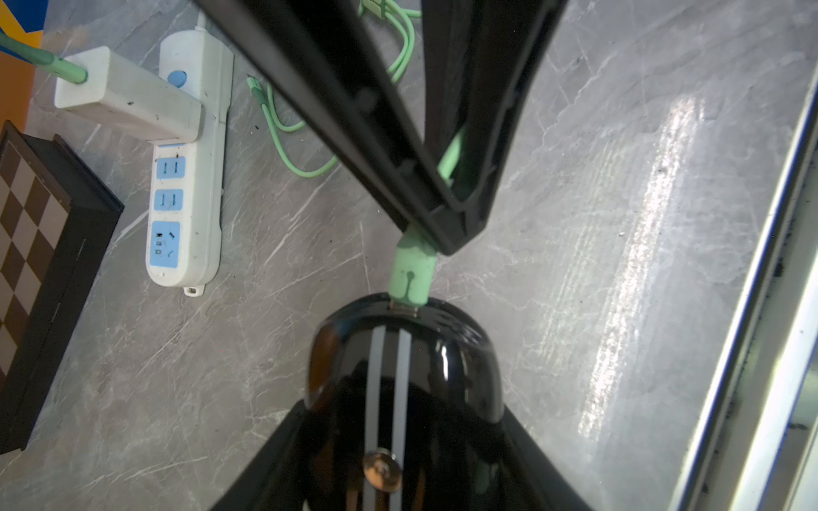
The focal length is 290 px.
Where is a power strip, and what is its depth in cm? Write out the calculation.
Position in the image: (194, 57)
Edges: (180, 286), (198, 28)
Size in pixels = √((198 - 180)² + (286 - 28)²) = 259 px
True size ≈ 19.0 cm
Depth = focal length · true size / size in pixels = 290 · 19.0 / 259 = 21.3 cm
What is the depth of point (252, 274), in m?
0.23
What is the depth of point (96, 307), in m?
0.30
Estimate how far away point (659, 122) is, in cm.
14.8
